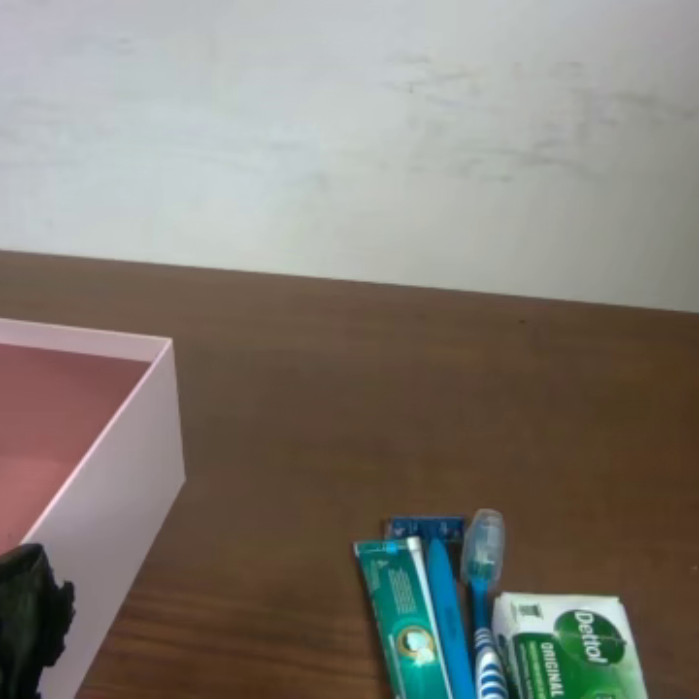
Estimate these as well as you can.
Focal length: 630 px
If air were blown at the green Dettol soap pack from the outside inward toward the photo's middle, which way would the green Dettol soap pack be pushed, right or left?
Left

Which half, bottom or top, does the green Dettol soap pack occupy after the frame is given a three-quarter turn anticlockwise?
Bottom

